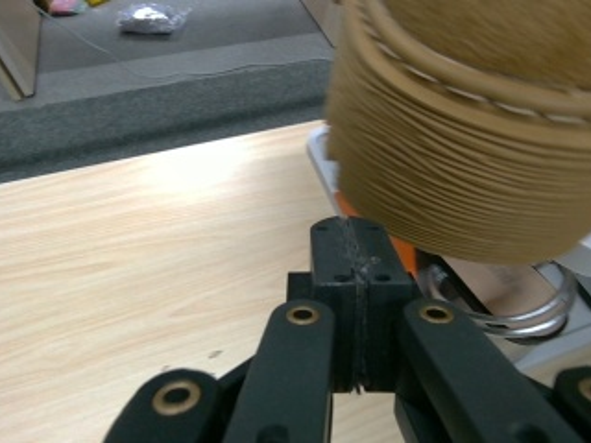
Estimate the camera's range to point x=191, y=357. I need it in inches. 10.6 inches.
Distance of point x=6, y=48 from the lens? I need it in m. 1.337 metres.
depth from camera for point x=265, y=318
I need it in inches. 11.2 inches.
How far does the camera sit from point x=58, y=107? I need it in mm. 1399 millimetres.
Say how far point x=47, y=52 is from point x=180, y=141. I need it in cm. 78.8 centimetres.
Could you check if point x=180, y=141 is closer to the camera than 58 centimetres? No.
